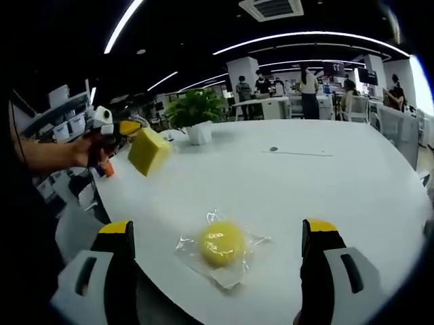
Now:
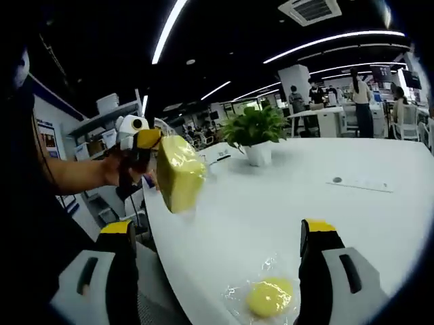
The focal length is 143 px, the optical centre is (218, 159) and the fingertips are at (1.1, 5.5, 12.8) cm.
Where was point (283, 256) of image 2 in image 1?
[227, 209]
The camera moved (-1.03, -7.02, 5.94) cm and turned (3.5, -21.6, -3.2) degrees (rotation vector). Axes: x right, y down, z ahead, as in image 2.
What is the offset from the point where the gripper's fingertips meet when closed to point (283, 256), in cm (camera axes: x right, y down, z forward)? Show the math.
In image 1: (227, 209)
Lens distortion: too large to triangulate
Estimated depth ~ 23.5 cm
Right of the camera ~ 14.4 cm
Down from the camera ~ 21.5 cm
Offset = (right, down, depth) - fingertips = (14.4, 21.5, 23.5) - (1.1, 5.5, 12.8) = (13.3, 16.0, 10.7) cm
If I closed now, would that point be between the fingertips? no
